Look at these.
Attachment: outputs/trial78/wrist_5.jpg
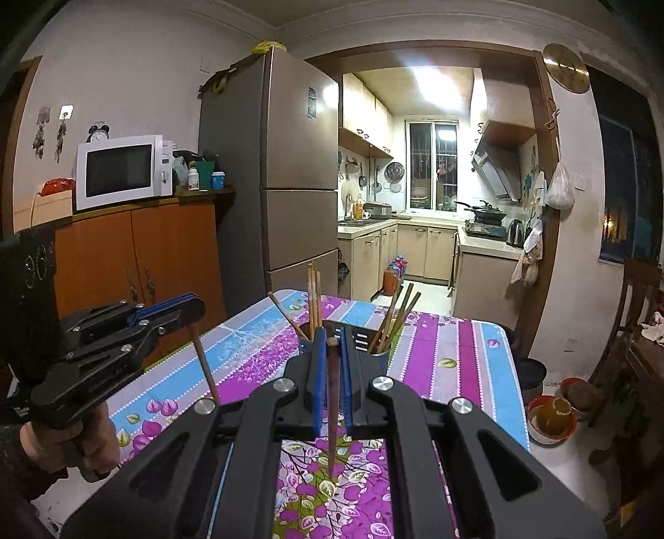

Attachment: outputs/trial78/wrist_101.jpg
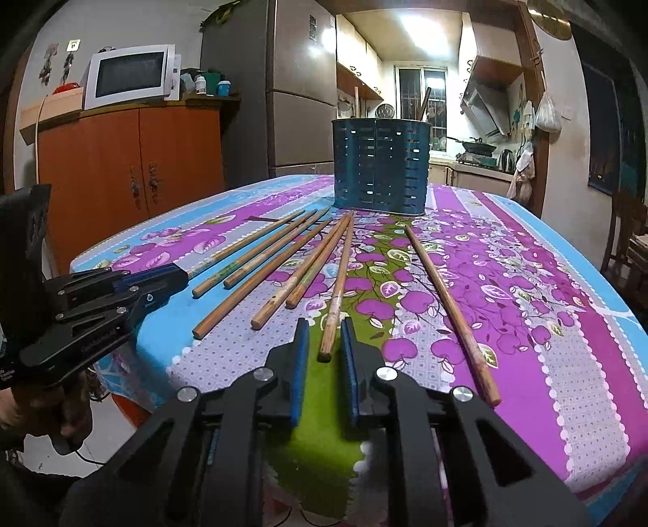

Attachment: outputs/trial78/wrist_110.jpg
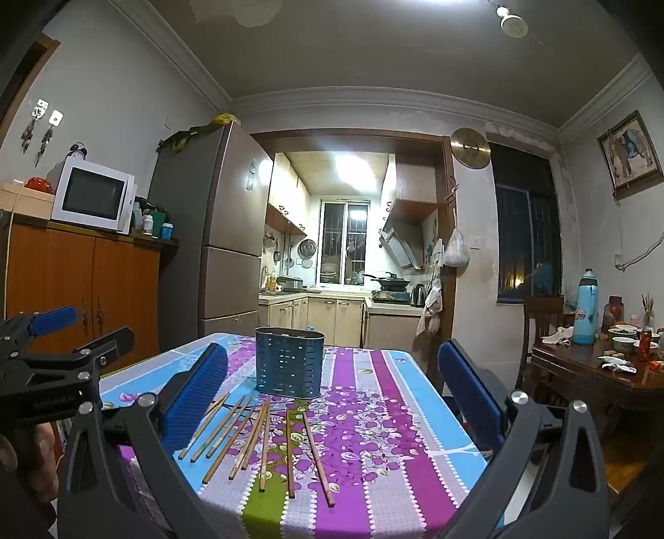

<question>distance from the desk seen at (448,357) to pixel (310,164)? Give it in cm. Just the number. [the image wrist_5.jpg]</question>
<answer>103.7</answer>
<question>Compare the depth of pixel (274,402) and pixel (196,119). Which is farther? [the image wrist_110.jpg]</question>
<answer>pixel (196,119)</answer>
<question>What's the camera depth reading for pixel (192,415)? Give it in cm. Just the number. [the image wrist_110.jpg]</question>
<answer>7.6</answer>
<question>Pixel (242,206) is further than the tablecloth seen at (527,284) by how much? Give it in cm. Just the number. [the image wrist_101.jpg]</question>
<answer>26.0</answer>
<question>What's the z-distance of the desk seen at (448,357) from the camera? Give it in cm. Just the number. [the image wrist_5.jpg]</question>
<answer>52.4</answer>
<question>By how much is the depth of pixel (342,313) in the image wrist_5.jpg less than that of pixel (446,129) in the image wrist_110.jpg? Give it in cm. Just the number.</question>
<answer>88.4</answer>
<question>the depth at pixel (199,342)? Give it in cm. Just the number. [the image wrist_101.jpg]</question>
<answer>12.4</answer>
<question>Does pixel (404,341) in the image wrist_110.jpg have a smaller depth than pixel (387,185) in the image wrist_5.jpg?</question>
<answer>Yes</answer>
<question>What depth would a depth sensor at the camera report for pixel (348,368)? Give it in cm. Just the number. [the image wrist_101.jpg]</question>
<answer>8.5</answer>
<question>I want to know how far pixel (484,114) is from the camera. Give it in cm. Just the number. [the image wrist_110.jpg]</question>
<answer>155.4</answer>
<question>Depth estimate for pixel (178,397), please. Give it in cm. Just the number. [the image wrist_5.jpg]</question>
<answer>38.6</answer>
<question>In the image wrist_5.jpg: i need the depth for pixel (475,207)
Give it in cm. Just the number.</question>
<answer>215.2</answer>
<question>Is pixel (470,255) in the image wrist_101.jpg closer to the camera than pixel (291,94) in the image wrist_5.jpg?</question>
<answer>Yes</answer>
